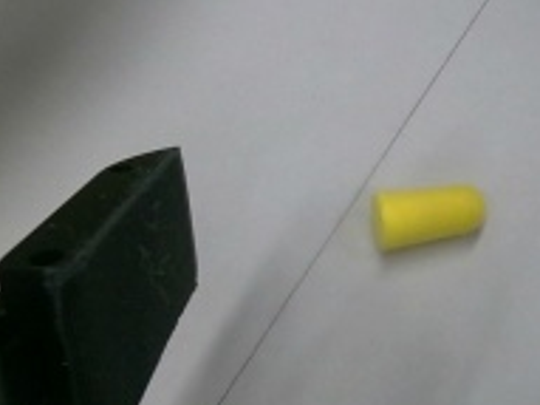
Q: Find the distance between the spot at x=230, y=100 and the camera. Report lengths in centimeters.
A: Estimated at 15.4 centimeters.
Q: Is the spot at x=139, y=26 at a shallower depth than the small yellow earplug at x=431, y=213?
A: No
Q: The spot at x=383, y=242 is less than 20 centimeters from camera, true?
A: Yes
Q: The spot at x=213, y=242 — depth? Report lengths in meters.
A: I'd say 0.139 meters.
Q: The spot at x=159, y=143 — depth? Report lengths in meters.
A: Its depth is about 0.150 meters.
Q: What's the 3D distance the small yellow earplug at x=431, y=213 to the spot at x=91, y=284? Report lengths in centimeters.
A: roughly 7.3 centimeters
